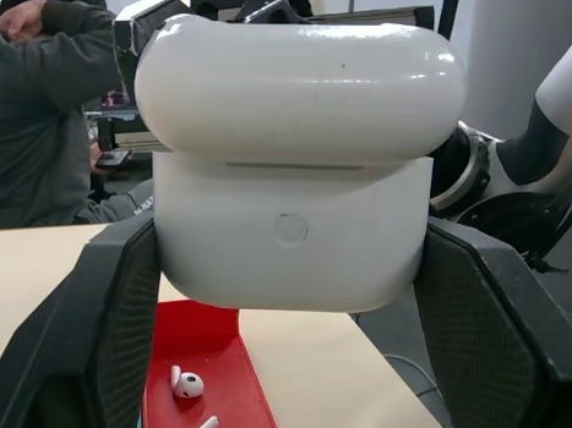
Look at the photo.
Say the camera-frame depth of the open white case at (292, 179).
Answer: 8.5 cm.
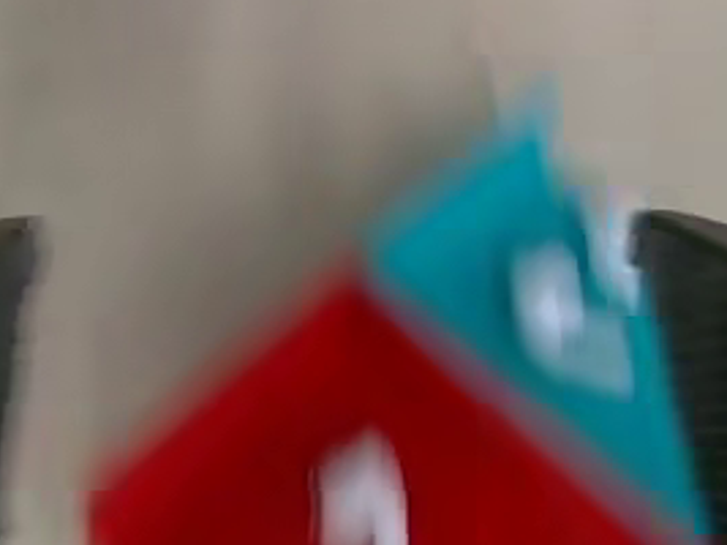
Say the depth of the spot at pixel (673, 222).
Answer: 10.1 cm.
